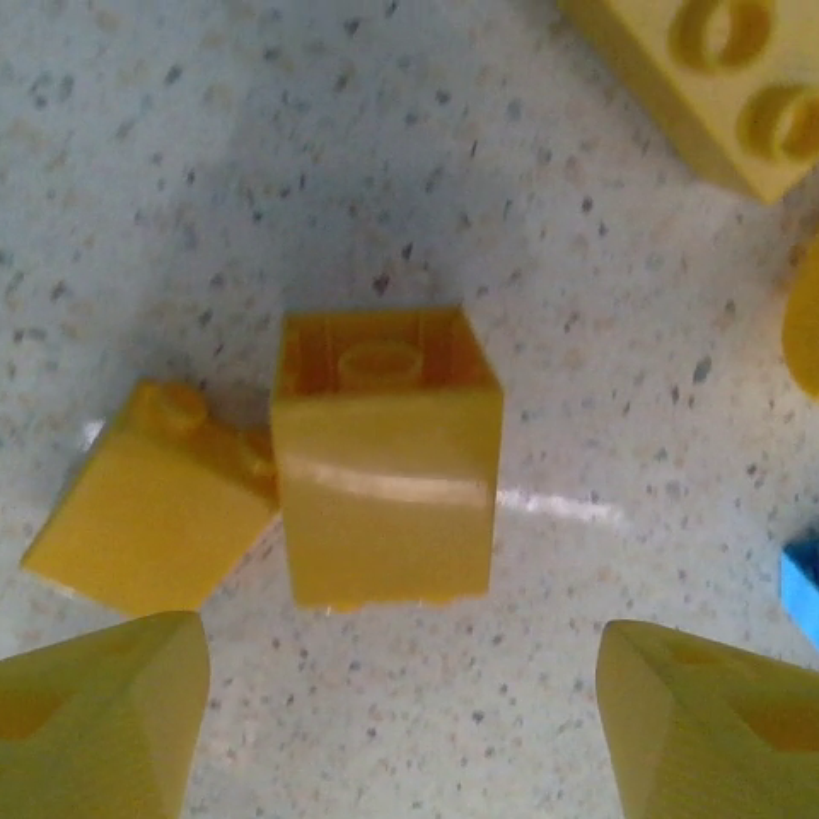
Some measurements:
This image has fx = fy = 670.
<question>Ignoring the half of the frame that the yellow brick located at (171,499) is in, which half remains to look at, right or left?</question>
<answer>right</answer>
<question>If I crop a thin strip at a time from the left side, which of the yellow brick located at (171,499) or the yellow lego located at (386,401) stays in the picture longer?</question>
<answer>the yellow lego</answer>
